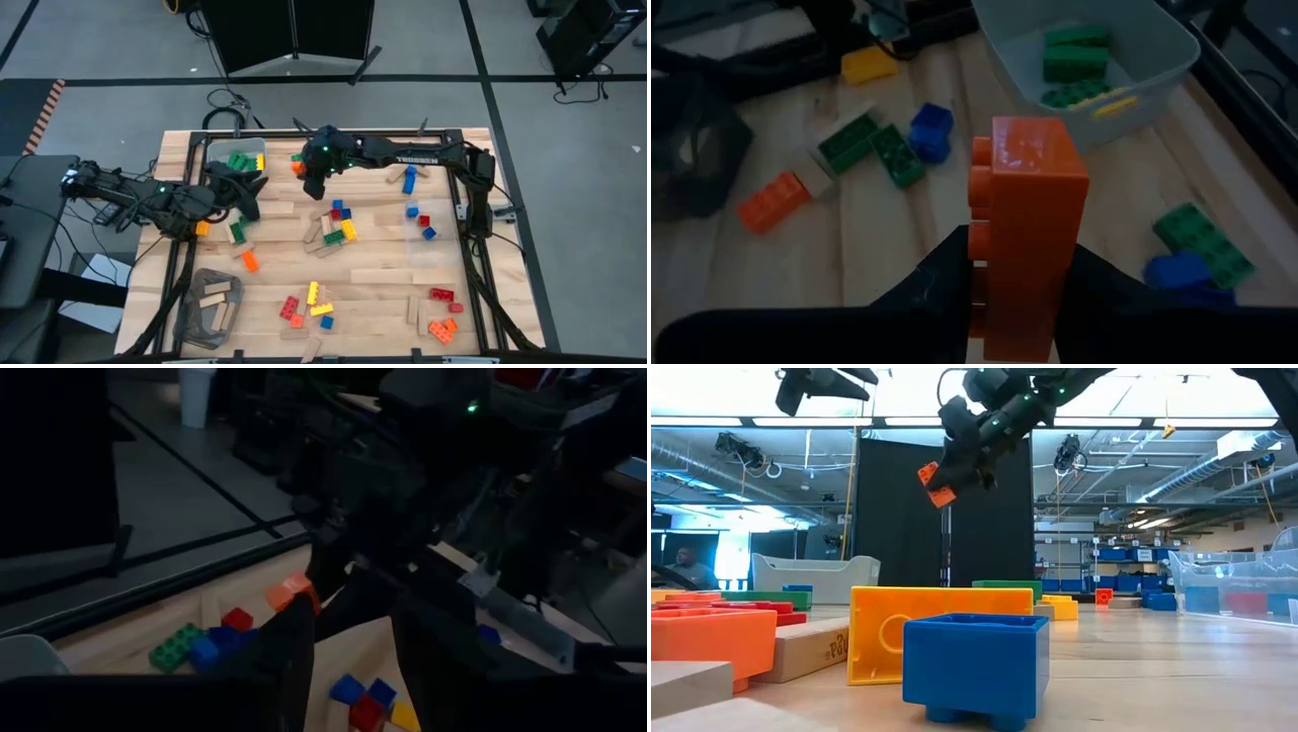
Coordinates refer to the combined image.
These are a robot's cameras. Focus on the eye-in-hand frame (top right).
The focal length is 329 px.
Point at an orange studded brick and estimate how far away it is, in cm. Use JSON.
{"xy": [1033, 192], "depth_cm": 6.7}
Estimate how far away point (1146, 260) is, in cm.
26.3
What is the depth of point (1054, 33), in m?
0.351
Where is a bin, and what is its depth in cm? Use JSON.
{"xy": [1177, 46], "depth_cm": 27.0}
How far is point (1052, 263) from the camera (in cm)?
7.6
